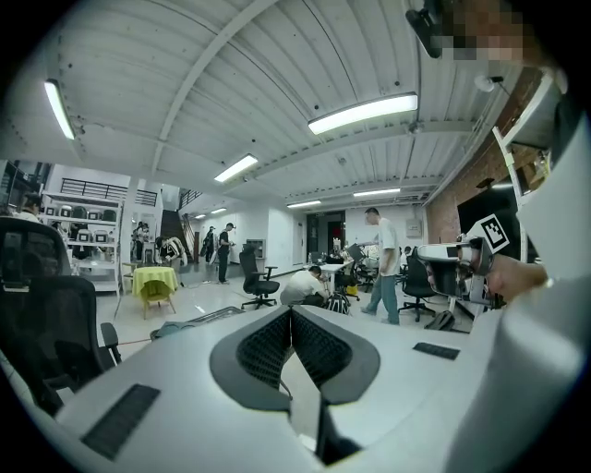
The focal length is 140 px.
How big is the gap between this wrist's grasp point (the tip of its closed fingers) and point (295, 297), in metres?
1.795

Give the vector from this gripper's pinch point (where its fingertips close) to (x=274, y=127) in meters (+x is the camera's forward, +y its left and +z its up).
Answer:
(1.653, 0.277, 1.704)

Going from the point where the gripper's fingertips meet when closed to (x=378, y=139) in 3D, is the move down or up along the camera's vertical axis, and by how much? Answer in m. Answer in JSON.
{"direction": "up", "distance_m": 1.506}

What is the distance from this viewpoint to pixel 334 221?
5.217 meters

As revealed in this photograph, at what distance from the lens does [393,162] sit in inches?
93.92

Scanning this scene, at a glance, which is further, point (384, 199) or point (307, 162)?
point (384, 199)

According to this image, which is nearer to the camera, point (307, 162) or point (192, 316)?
point (192, 316)

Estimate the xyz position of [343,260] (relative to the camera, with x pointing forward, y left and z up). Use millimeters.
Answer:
(3025, -1162, -551)

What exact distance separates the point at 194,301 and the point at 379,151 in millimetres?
4545

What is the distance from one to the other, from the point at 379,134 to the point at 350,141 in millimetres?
455

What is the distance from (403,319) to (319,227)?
425.7 centimetres

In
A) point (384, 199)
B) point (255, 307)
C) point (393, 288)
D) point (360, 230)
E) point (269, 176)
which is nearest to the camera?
point (393, 288)

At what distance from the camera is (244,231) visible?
497.1 cm

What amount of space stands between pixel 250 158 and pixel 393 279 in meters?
2.661

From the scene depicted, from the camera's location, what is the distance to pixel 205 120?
4.785ft

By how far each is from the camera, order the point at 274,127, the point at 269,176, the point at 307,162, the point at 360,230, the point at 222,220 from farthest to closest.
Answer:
the point at 222,220 > the point at 360,230 > the point at 269,176 > the point at 307,162 > the point at 274,127

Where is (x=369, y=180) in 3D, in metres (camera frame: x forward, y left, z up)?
(3.364, -2.102, 1.535)

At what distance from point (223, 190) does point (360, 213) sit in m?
4.893

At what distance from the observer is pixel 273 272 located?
4582mm

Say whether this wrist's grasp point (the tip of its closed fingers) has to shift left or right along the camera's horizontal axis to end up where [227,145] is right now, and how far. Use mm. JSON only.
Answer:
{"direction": "left", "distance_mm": 1169}

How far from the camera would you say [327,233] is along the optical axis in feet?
17.446

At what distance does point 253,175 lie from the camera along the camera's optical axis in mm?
3050

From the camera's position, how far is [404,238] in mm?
4242

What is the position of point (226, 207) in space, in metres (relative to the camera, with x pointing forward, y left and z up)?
(5.484, 2.780, 1.241)

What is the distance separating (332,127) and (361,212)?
169.11 inches

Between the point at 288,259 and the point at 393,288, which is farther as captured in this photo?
the point at 288,259

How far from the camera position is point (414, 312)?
5.728 feet
